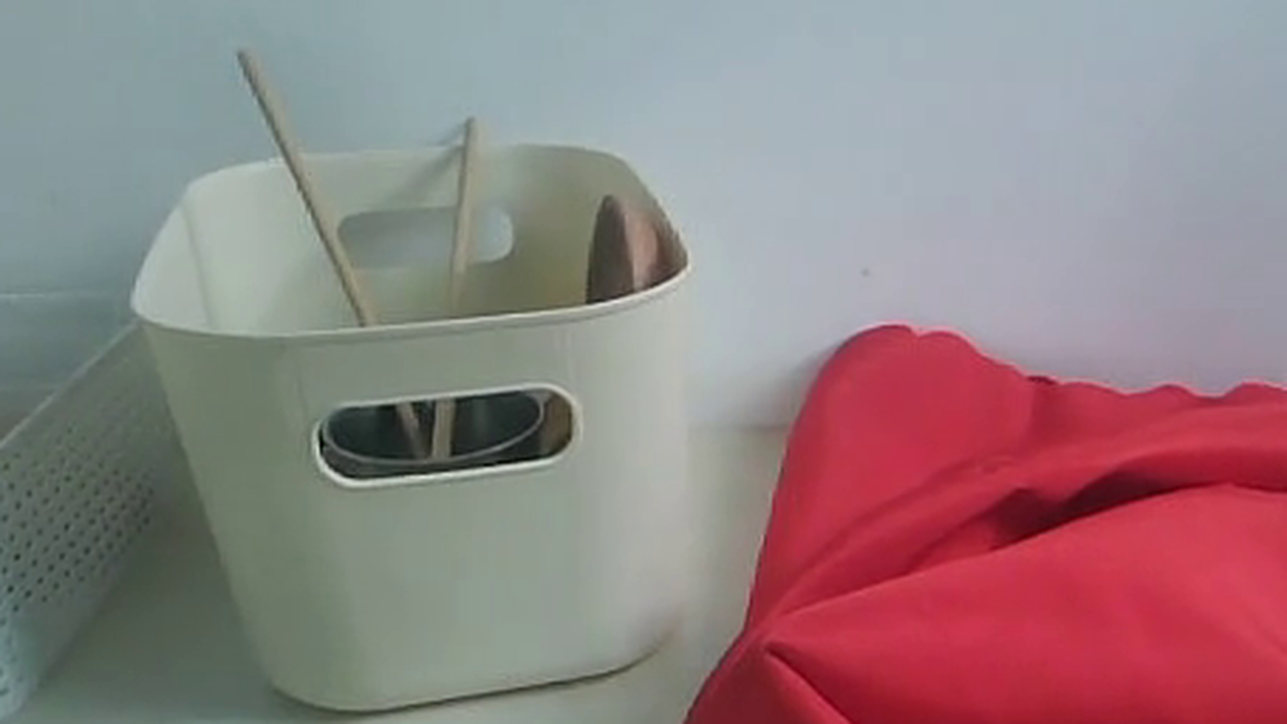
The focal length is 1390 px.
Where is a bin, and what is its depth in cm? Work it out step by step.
Location: (493, 552)
Opposite edges: (181, 442), (687, 413)
Apparent size = √((687 - 181)² + (442 - 413)²) = 507 px
Real size ≈ 16.0 cm
Distance from the camera = focal length · real size / apparent size = 1390 · 16.0 / 507 = 43.9 cm
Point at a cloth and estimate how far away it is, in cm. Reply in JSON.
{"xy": [1226, 657], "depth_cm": 44.0}
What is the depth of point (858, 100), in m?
0.643
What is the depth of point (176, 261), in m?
0.516
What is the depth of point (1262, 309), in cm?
71.4
